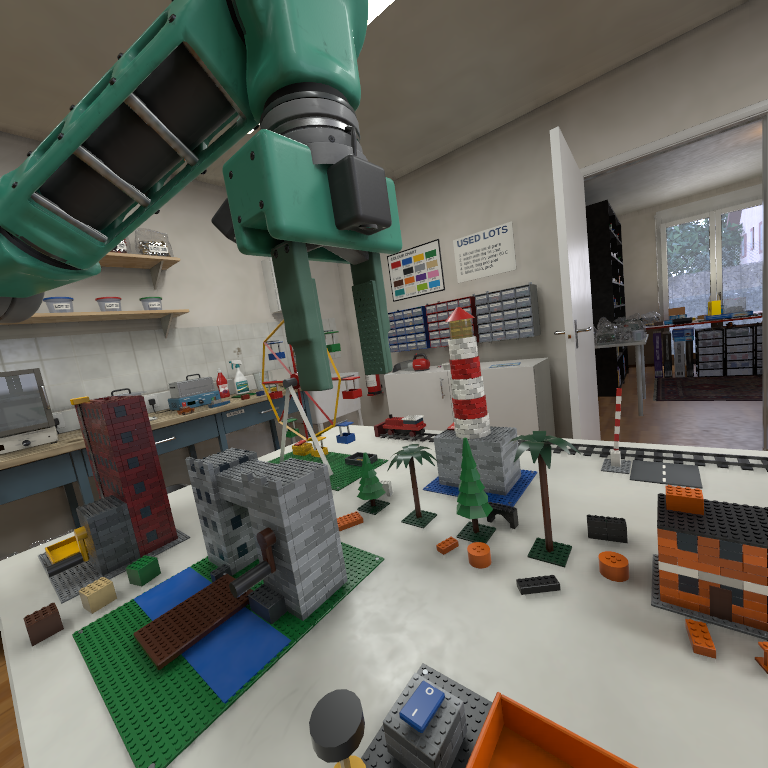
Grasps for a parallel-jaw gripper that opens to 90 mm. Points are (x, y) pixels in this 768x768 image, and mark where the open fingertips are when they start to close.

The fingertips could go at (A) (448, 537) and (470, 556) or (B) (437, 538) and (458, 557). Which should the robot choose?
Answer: B

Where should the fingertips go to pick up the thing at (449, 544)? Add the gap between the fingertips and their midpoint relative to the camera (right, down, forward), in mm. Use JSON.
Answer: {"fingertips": [[429, 558], [464, 537]], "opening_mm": 74, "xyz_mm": [98, 251, 529]}

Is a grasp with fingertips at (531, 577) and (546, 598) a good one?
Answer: Yes

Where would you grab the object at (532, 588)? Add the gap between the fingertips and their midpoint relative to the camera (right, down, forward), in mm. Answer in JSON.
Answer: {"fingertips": [[532, 574], [545, 601]], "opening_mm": 47, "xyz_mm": [191, 251, 426]}

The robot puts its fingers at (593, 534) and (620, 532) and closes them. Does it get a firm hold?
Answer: No

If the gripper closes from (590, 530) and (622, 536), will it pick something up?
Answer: No

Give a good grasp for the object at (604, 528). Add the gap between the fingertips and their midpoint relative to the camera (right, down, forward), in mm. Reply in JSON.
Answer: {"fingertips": [[578, 530], [637, 537]], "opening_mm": 72, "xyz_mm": [322, 217, 498]}

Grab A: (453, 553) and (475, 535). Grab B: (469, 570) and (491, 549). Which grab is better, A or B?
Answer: B

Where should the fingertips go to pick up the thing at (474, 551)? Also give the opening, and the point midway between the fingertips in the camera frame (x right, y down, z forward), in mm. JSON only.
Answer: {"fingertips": [[460, 559], [498, 558]], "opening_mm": 52, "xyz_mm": [135, 248, 489]}

